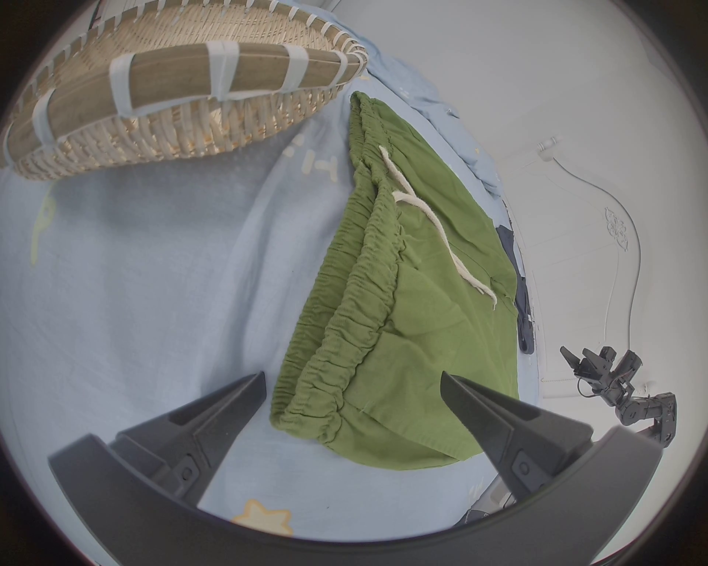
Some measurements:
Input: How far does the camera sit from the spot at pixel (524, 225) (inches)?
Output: around 32 in
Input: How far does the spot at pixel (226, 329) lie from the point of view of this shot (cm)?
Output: around 8 cm
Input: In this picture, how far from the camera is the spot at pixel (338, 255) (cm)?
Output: around 11 cm
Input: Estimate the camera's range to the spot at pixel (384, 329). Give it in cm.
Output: around 10 cm
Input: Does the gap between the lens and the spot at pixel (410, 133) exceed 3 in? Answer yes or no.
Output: yes
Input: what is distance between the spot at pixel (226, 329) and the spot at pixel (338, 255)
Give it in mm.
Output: around 72 mm
